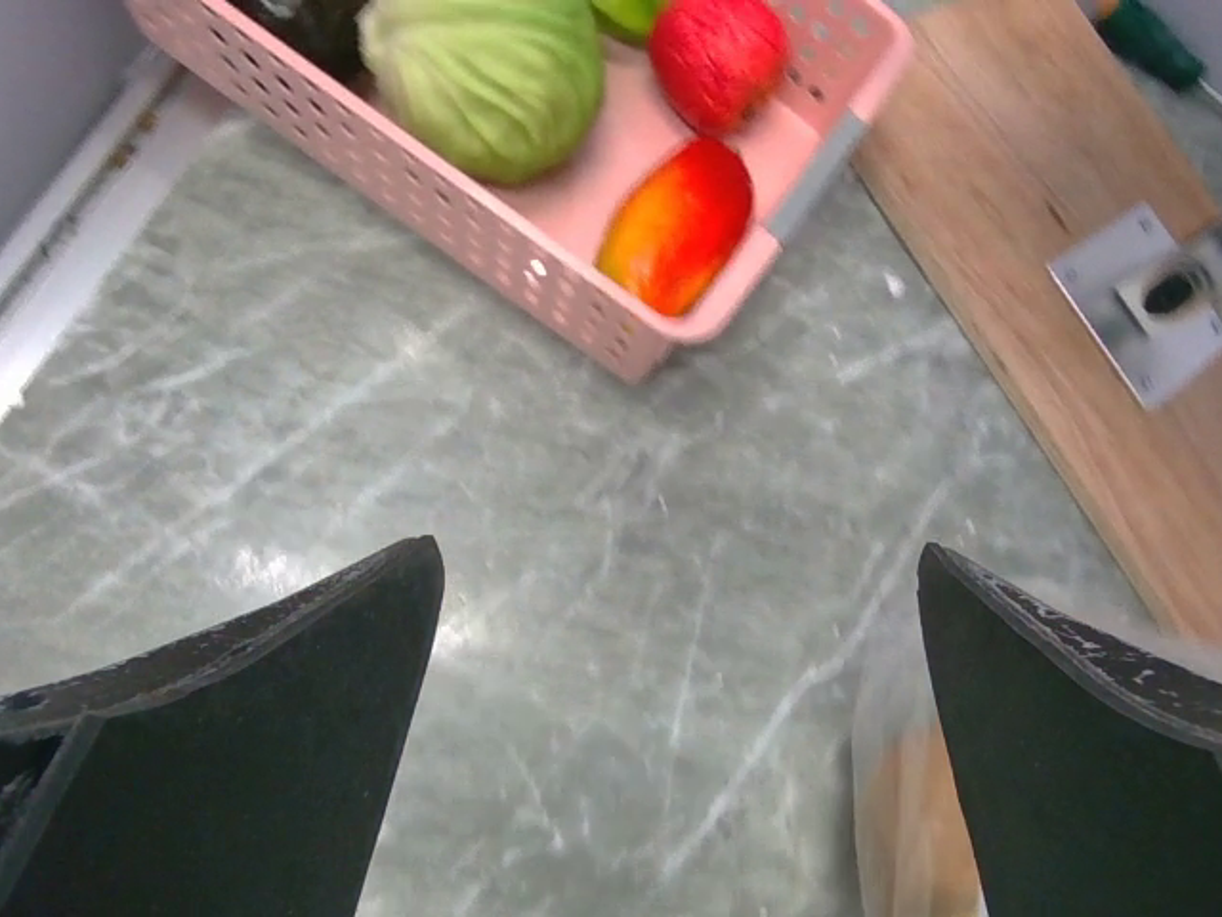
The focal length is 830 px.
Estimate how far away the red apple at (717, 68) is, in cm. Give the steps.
Real size ≈ 6.2 cm
Edge pixels: (653, 68), (783, 68)
Apparent size = 783 - 653 = 130 px
Depth = focal length * real size / apparent size = 830 * 6.2 / 130 = 39.6 cm
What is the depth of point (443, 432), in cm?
35.7
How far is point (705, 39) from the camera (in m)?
0.380
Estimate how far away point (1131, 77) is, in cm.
55.0
